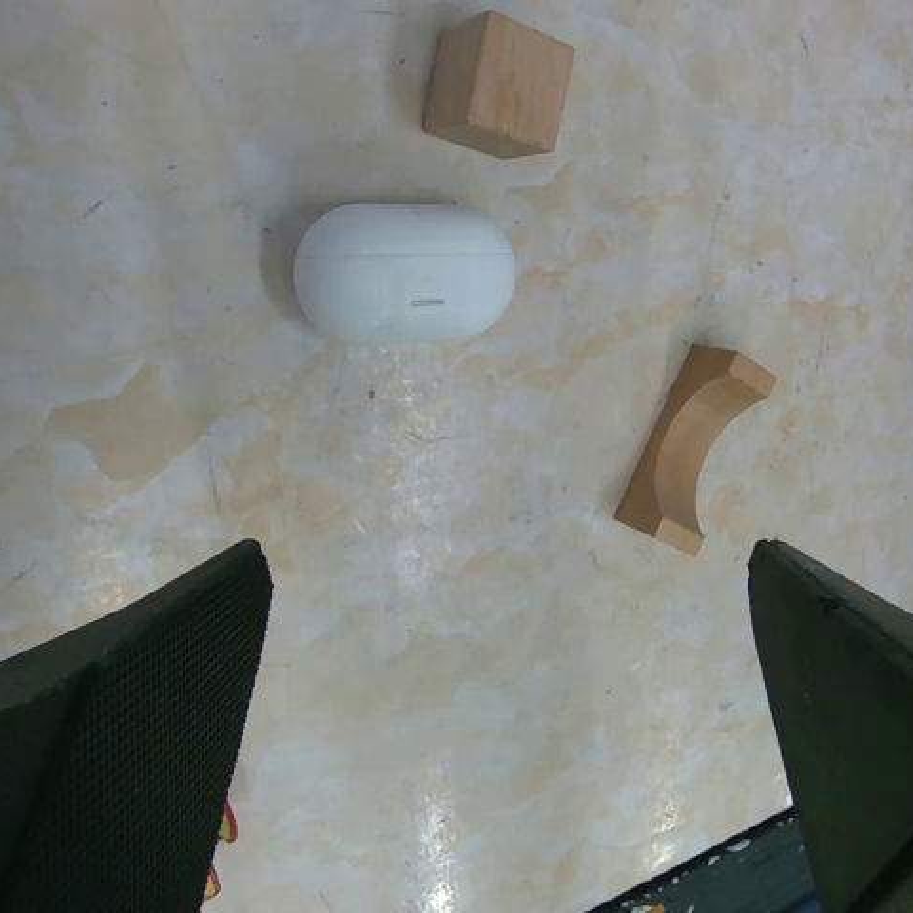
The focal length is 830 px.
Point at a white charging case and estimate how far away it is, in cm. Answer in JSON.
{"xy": [404, 265], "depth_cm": 22.9}
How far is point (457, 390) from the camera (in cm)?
27.3
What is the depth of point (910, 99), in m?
0.353
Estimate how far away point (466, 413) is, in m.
0.277
